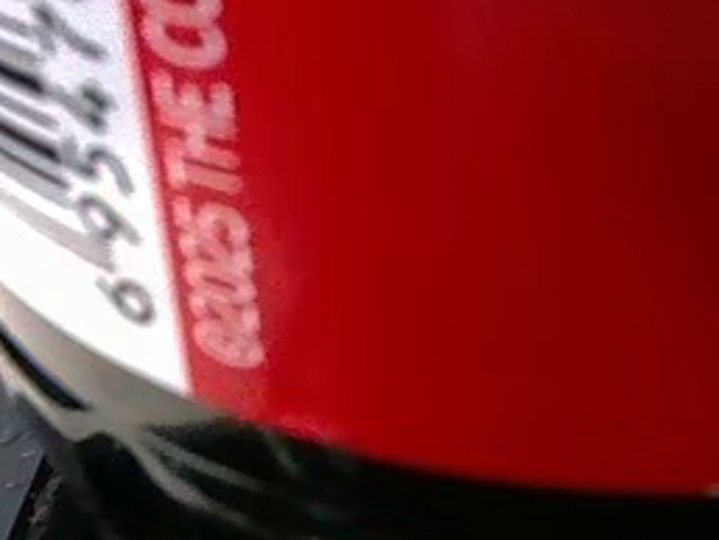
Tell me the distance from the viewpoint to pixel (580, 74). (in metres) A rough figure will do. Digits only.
0.05
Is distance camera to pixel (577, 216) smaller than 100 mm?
Yes
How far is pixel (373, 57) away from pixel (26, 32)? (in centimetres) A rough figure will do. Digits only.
2
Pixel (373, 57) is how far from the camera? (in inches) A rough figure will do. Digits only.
2
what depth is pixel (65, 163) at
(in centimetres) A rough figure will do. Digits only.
6
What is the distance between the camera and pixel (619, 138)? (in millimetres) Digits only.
47
